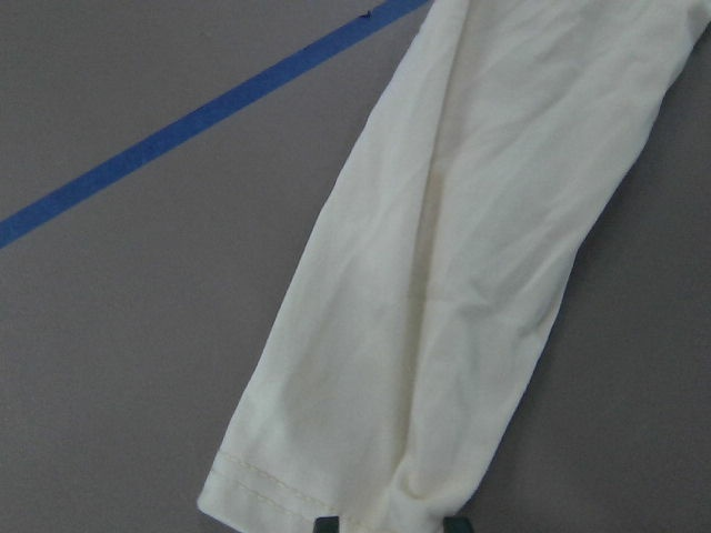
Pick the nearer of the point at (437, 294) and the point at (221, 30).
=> point at (437, 294)
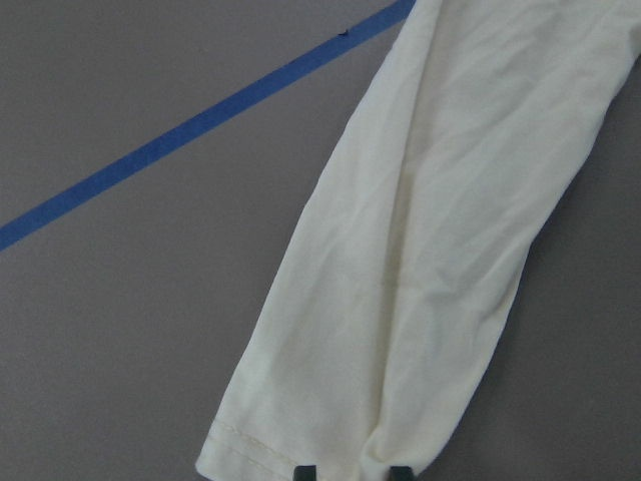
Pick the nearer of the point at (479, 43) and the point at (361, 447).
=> point at (361, 447)
